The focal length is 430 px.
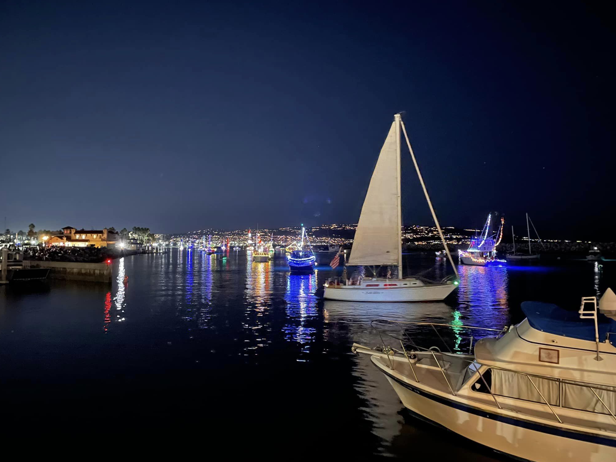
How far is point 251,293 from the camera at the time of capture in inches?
1730

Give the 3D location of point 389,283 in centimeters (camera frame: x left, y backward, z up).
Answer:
(-631, -3315, -408)

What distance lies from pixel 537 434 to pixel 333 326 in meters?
17.9

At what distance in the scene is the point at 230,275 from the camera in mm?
68276

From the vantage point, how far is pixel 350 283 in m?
35.0

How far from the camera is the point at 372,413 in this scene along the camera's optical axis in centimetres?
1265

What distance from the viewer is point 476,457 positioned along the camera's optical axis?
996cm

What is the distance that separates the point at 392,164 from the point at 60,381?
2529 centimetres

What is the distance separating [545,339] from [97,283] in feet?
173

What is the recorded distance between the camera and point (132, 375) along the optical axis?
16626mm

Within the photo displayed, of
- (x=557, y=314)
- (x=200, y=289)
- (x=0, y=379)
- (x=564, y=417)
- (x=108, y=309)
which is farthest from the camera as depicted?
(x=200, y=289)

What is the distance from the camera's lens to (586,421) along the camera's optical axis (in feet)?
28.1

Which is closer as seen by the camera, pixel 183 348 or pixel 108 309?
pixel 183 348

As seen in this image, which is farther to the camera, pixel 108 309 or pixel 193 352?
pixel 108 309

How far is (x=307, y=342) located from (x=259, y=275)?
49.3 m

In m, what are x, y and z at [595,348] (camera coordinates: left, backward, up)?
(-6.14, -9.10, -2.52)

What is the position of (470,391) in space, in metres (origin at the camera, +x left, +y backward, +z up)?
(-3.70, -9.69, -3.66)

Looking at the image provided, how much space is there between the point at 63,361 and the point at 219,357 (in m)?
6.80

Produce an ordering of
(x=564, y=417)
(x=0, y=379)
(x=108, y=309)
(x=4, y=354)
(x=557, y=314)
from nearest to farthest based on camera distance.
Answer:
1. (x=564, y=417)
2. (x=557, y=314)
3. (x=0, y=379)
4. (x=4, y=354)
5. (x=108, y=309)

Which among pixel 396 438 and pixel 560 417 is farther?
pixel 396 438

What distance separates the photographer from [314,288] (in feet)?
161

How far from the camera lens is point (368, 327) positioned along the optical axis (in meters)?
25.4

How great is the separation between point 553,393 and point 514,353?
106 cm
